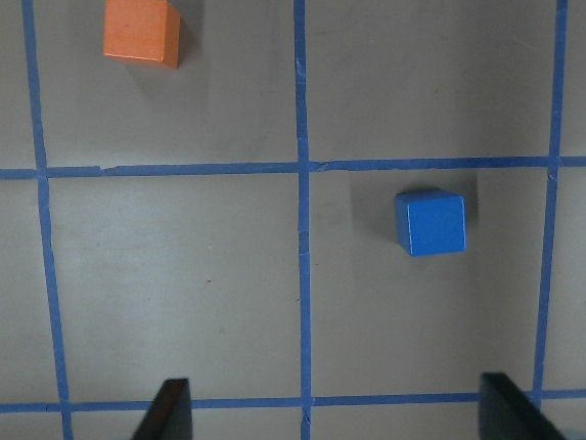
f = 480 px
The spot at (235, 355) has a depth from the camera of 0.476 meters.
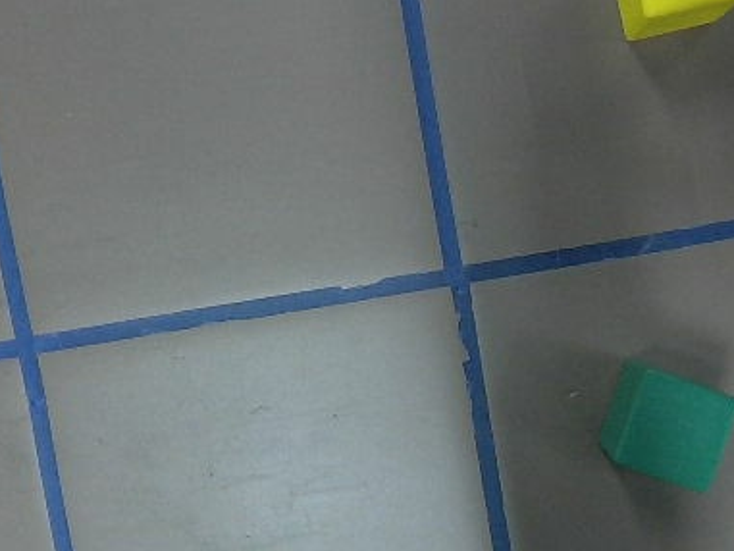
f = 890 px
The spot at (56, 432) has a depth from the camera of 0.499 meters.
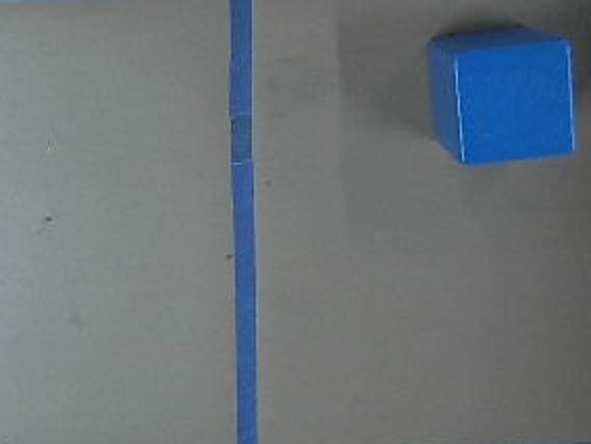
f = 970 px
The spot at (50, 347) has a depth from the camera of 0.473 meters.
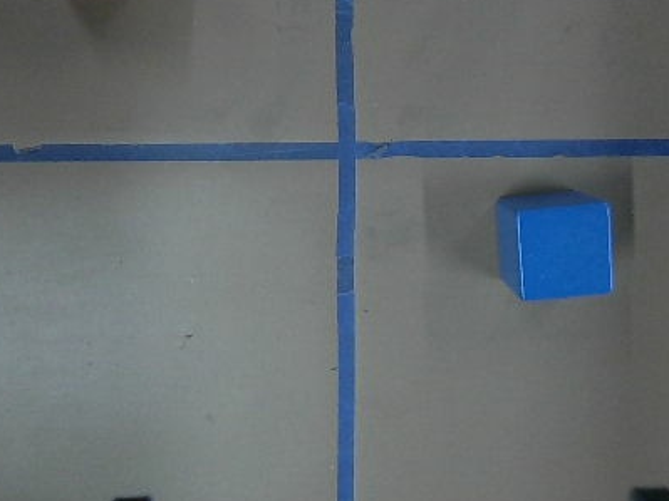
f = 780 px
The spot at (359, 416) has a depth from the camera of 0.473 meters.
